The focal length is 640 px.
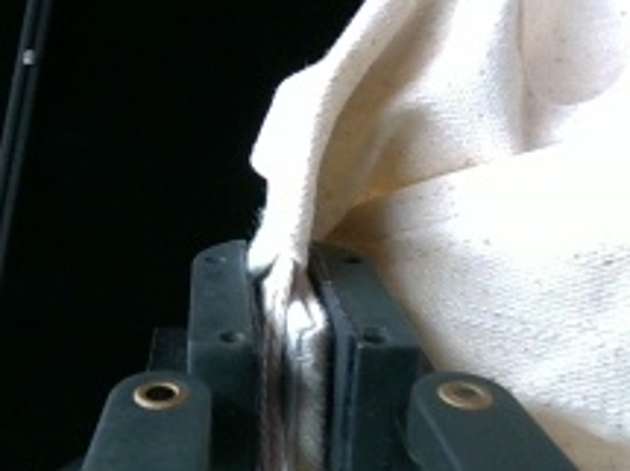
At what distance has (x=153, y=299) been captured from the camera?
119.7cm

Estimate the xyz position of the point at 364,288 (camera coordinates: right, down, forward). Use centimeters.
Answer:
(0.7, 0.8, 9.3)

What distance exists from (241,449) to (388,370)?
0.83 inches

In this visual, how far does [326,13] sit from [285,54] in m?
0.133

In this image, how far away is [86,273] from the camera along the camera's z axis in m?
1.132

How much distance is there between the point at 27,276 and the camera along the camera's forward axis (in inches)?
42.50

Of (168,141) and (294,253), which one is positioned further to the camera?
(168,141)

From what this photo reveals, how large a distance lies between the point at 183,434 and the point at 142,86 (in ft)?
3.930

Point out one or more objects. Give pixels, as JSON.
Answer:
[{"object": "fabric", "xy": [628, 267]}]

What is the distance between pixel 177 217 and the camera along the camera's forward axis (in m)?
1.218

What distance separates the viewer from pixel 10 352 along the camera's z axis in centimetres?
106.6

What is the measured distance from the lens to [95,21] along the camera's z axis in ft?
3.722

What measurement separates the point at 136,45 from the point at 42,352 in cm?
59.8

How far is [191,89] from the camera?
1227 millimetres

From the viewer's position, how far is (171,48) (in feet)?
3.956

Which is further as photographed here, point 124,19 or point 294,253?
point 124,19

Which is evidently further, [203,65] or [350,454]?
[203,65]

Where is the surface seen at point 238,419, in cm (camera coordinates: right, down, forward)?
(-1.0, 2.3, 7.9)
